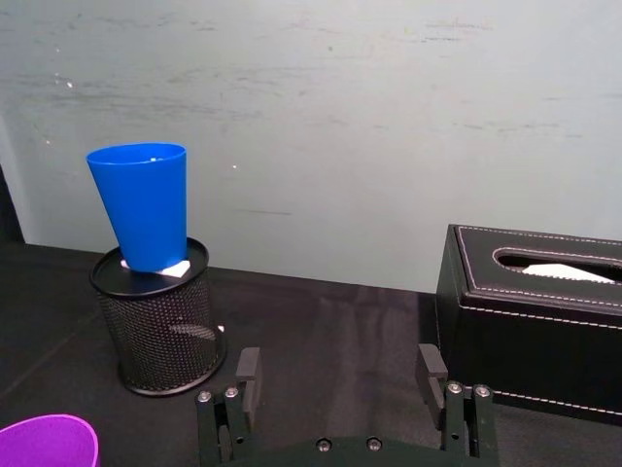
Q: How far from the spot at pixel (604, 26) is the spot at pixel (337, 128) in cm? Number only.
A: 40.9
Q: Depth estimate for the spot at pixel (190, 40), please. (Unit: cm) Number only.
A: 65.1
Q: need distance the spot at pixel (411, 269) to the spot at pixel (272, 279)
(Unit: cm) Number only.
A: 40.0
